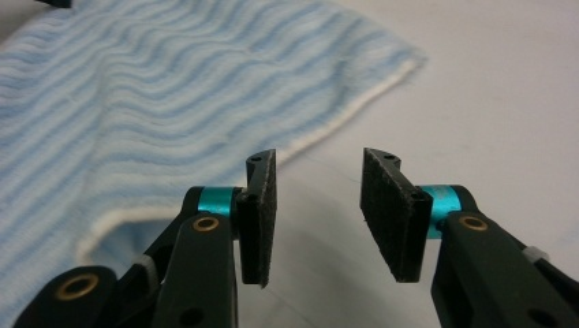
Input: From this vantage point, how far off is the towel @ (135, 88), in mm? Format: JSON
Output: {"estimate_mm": 185}
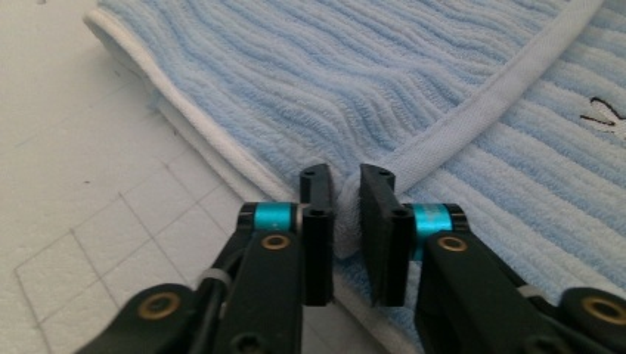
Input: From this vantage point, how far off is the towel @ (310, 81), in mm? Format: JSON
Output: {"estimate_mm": 147}
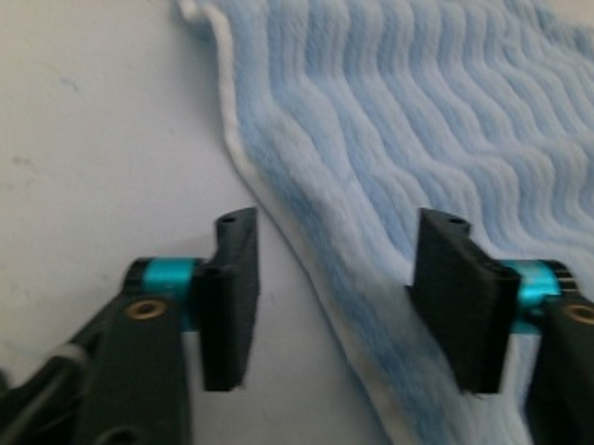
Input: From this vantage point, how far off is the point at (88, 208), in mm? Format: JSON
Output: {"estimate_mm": 110}
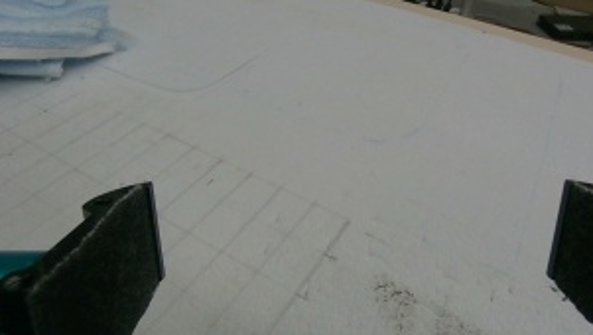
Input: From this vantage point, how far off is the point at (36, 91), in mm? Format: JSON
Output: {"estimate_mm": 277}
